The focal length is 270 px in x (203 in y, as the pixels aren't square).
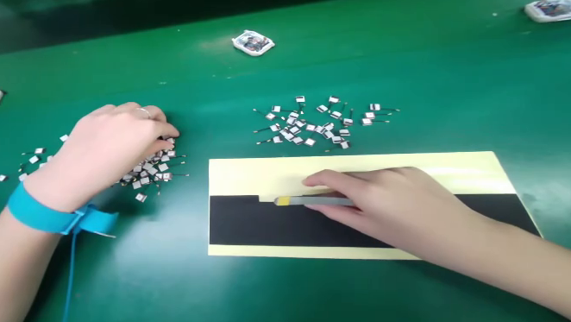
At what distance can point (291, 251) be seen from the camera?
0.877ft

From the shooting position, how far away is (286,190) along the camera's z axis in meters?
0.27

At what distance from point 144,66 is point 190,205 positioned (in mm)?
242

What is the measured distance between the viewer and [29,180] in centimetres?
16.0

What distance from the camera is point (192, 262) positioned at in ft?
0.85

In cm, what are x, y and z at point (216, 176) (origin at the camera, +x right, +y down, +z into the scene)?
(-7.1, 2.0, 27.7)

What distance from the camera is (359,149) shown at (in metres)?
0.29

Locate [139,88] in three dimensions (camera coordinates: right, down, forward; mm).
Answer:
(-185, -118, 296)

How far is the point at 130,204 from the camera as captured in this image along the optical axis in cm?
26.2

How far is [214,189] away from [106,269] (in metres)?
0.13

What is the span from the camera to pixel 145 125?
0.20 metres

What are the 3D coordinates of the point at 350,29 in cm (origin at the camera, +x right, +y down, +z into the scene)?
(8.7, -22.4, 33.3)

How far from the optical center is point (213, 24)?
12.93 inches

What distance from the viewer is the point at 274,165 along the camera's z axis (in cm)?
28.1
